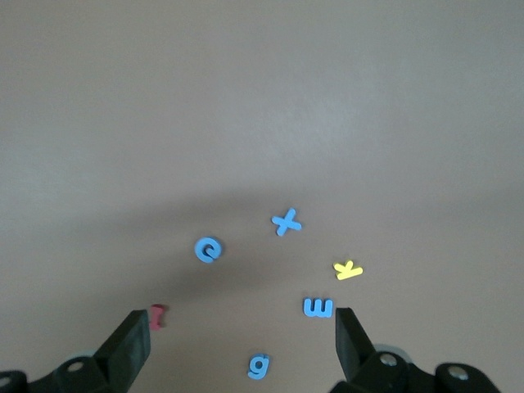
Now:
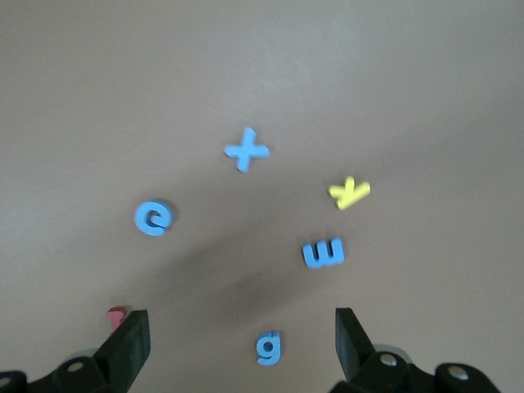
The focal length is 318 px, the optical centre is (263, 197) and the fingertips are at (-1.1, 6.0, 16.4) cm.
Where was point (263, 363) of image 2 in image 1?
[251, 377]
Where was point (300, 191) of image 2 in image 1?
[313, 260]
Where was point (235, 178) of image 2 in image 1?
[272, 239]
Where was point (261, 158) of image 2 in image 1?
[294, 230]
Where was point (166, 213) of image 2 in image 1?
[218, 249]
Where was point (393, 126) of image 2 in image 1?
[388, 233]
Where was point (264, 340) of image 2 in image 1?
[257, 359]
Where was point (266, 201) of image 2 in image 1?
[289, 260]
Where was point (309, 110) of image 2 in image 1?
[335, 207]
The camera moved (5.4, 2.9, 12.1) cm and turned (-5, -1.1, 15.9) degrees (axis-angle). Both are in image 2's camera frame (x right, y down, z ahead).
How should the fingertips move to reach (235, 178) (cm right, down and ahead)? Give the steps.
Same point in image 1: (272, 239)
Lens distortion: small
Without the rotation = (272, 239) rotated by (5, 1.1, -15.9) degrees = (285, 207)
Parallax in x = 285 - 235 = 50 px
Pixels from centre = 285 - 263 = 22 px
Depth = (focal length · move right - pixels from centre · move ahead) / parallax = (318 · 5.4 - 22 · 12.1) / 50 = (1717.2 - 266.2) / 50 = 1451 / 50 = 29.0 cm
Right of the camera = (x - centre x) · depth / focal length = (235 - 263) · 29.0 / 318 = -2.6 cm
Down from the camera = (y - centre y) · depth / focal length = (178 - 197) · 29.0 / 318 = -1.7 cm
From the fingertips = (right, down, depth) - fingertips = (-2.6, -1.7, 29.0) - (-1.1, 6.0, 16.4) = (-1.5, -7.7, 12.6) cm
Would closing now pinch that exact spot? no
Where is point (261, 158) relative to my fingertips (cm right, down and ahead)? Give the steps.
Same point in image 1: (294, 230)
Lens distortion: small
Without the rotation = (294, 230) rotated by (5, 1.1, -15.9) degrees = (304, 192)
Parallax in x = 304 - 261 = 43 px
Pixels from centre = 304 - 263 = 41 px
Depth = (focal length · move right - pixels from centre · move ahead) / parallax = (318 · 5.4 - 41 · 12.1) / 43 = (1717.2 - 496.1) / 43 = 1221.1 / 43 = 28.4 cm
Right of the camera = (x - centre x) · depth / focal length = (261 - 263) · 28.4 / 318 = -0.2 cm
Down from the camera = (y - centre y) · depth / focal length = (158 - 197) · 28.4 / 318 = -3.5 cm
From the fingertips = (right, down, depth) - fingertips = (-0.2, -3.5, 28.4) - (-1.1, 6.0, 16.4) = (0.9, -9.5, 12.0) cm
Would closing now pinch that exact spot? no
